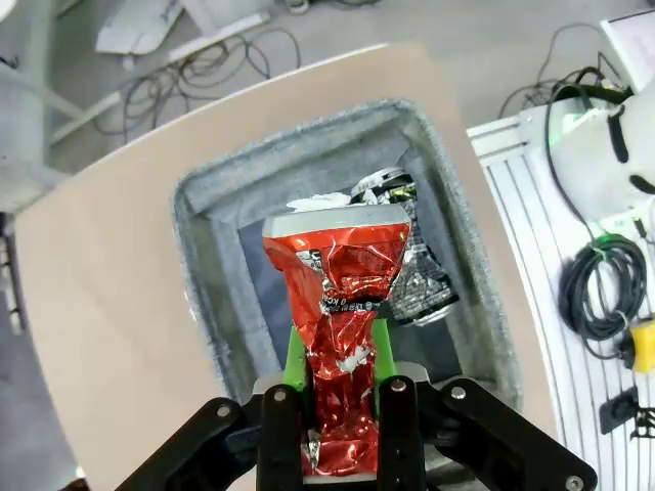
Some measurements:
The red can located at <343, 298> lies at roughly 10.3 cm from the camera.
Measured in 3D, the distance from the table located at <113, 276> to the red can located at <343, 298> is 37.1 cm.
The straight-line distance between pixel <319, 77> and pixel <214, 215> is 18.3 cm.
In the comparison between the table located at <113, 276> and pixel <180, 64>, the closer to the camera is the table located at <113, 276>.
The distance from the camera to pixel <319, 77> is 36.7 cm.
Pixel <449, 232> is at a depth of 31.0 cm.
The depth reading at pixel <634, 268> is 41.3 cm.
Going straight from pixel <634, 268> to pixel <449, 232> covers 36.2 cm.
